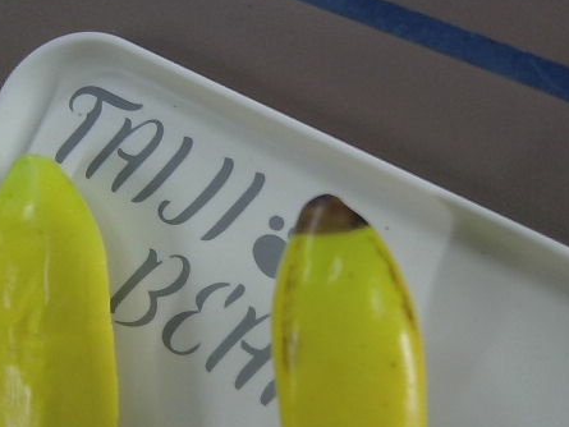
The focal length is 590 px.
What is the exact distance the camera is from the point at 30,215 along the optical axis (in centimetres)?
18.1

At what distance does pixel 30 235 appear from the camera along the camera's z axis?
17.9cm

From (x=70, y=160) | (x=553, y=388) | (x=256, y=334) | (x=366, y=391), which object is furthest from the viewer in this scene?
(x=70, y=160)

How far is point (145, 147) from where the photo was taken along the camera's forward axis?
205mm

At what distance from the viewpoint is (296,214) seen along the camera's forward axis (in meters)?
0.190

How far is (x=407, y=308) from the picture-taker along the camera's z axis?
13.8cm

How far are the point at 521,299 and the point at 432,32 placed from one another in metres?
0.086

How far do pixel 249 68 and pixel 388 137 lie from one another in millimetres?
53

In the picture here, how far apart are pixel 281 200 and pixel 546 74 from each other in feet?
0.295

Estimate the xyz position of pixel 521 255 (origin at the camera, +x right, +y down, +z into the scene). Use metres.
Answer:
(0.068, 0.012, 0.170)

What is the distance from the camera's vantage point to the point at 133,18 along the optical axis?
0.699ft

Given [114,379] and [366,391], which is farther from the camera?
[114,379]

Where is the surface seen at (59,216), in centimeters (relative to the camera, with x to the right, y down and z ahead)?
(-6.8, 0.1, 18.3)

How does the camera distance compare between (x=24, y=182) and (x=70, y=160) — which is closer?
(x=24, y=182)

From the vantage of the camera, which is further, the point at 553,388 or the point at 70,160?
the point at 70,160

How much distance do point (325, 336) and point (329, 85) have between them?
0.088 m

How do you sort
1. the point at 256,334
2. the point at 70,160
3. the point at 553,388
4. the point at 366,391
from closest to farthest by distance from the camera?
1. the point at 366,391
2. the point at 553,388
3. the point at 256,334
4. the point at 70,160

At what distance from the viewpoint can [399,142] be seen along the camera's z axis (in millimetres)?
185

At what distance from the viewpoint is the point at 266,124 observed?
7.50 inches

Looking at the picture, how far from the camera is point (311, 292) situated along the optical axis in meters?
0.143

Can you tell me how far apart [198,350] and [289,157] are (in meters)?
0.069

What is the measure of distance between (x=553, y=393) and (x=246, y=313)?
0.307 feet

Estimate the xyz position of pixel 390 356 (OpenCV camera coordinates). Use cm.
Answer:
(2.4, 3.2, 13.6)
